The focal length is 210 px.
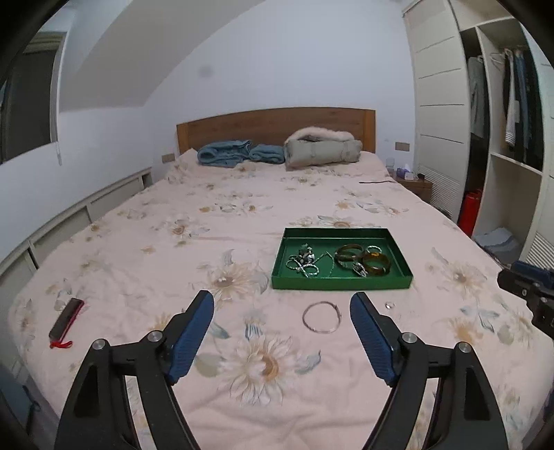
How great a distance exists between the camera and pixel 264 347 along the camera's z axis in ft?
0.996

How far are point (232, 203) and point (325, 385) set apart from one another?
0.790 metres

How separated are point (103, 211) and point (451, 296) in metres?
2.133

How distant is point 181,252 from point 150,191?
93.7 centimetres

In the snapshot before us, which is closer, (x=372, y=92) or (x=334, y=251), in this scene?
(x=334, y=251)

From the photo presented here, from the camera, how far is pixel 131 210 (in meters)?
0.945

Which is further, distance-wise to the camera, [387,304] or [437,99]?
[437,99]

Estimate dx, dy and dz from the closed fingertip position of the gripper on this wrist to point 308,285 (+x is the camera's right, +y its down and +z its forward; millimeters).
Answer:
(52, 62, 282)

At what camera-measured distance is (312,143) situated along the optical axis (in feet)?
4.451

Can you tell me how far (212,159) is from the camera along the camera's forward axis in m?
1.480

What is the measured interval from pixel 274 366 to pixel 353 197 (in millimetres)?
787

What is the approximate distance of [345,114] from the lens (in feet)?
5.146

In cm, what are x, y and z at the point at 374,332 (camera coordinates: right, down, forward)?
(4.1, 4.3, 8.2)

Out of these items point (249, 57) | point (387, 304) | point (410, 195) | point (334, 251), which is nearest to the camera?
point (387, 304)

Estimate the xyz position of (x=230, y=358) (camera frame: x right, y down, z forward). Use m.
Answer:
(-0.079, 0.188, 0.284)

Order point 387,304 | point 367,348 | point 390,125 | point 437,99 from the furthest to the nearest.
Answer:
point 390,125
point 437,99
point 387,304
point 367,348

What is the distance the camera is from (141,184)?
1828mm

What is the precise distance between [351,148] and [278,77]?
0.943 metres

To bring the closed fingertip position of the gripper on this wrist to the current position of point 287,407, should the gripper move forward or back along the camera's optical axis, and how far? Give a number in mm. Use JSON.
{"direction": "forward", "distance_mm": 81}

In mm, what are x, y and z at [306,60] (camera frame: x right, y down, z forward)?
(211, -1528, 1389)

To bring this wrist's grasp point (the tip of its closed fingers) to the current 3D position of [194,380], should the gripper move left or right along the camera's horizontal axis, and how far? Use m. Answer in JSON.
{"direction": "left", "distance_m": 0.129}

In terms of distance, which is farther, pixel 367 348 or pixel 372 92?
pixel 372 92

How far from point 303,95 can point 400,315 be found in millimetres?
1828

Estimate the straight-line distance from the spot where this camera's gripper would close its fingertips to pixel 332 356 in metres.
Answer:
0.224

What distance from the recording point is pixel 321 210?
776mm

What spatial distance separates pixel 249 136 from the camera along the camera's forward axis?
1.720m

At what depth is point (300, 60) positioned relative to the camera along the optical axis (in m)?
1.394
